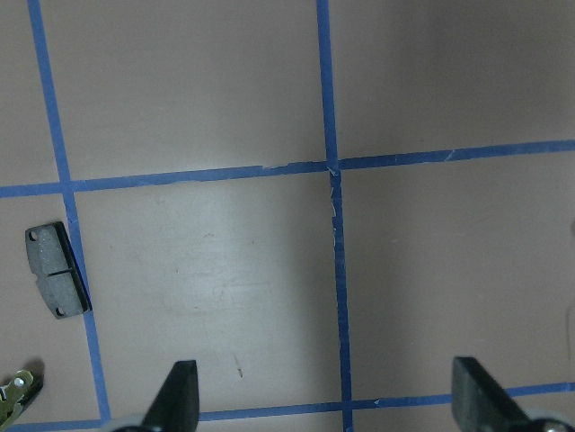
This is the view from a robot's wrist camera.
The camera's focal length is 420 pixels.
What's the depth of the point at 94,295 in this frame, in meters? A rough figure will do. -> 0.39
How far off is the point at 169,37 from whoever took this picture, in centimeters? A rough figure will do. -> 35
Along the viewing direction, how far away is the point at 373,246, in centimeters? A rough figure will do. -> 39
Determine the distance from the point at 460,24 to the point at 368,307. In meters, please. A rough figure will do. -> 0.26
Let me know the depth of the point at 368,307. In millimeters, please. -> 397
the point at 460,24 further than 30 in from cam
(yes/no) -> No
